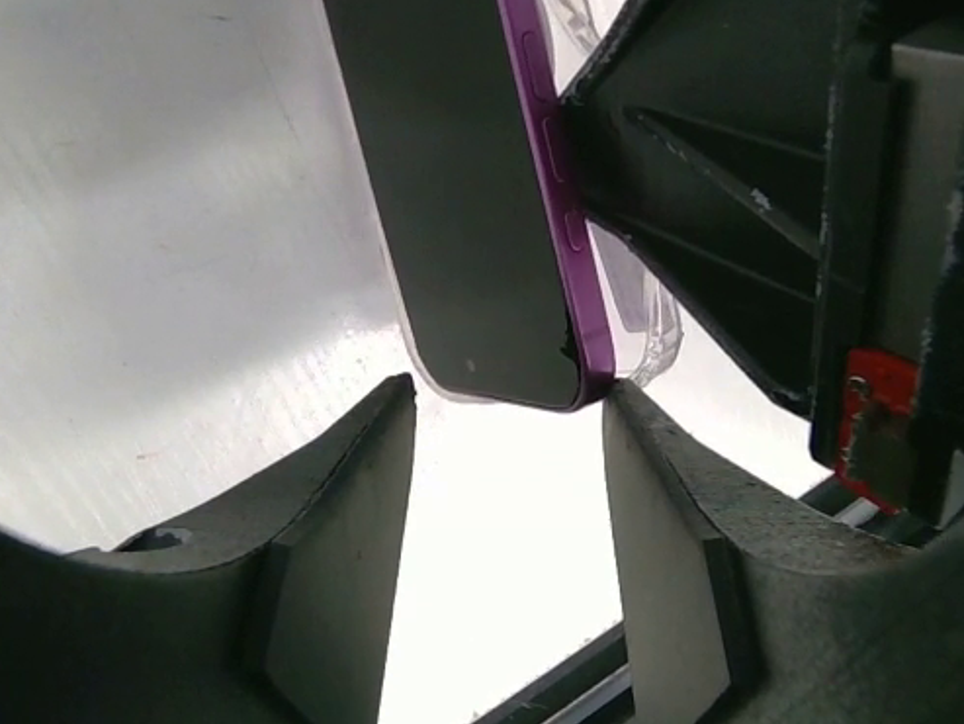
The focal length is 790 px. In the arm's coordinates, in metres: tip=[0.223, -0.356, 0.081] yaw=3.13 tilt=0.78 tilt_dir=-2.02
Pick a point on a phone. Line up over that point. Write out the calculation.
Phone: at (438, 28)
Where the gripper would land: (379, 356)
Error right in the image ≈ -0.002 m
Error up in the image ≈ 0.076 m
Image right, in the arm's axes = (cos(yaw), sin(yaw)) = (cos(3.13), sin(3.13)) = (-1.000, 0.012)
Image up, in the arm's axes = (-sin(yaw), cos(yaw)) = (-0.012, -1.000)
Move = error right · image right + error up · image up = -0.002 · (-1.000, 0.012) + 0.076 · (-0.012, -1.000) = (0.001, -0.076) m
New position = tip + move = (0.223, -0.356) + (0.001, -0.076) = (0.224, -0.432) m
Distance to move = √(0.001² + (-0.076)²) = 0.076 m
Lined up before moving (within 0.02 m)? 0.076 ≥ 0.02, so no
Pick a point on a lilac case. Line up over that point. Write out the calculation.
Lilac case: at (525, 28)
Where the gripper would land: (379, 356)
Error right in the image ≈ 0.007 m
Error up in the image ≈ 0.073 m
Image right, in the arm's axes = (cos(yaw), sin(yaw)) = (cos(3.13), sin(3.13)) = (-1.000, 0.012)
Image up, in the arm's axes = (-sin(yaw), cos(yaw)) = (-0.012, -1.000)
Move = error right · image right + error up · image up = 0.007 · (-1.000, 0.012) + 0.073 · (-0.012, -1.000) = (-0.008, -0.073) m
New position = tip + move = (0.223, -0.356) + (-0.008, -0.073) = (0.215, -0.429) m
Distance to move = √((-0.008)² + (-0.073)²) = 0.073 m
Lined up before moving (within 0.02 m)? 0.073 ≥ 0.02, so no
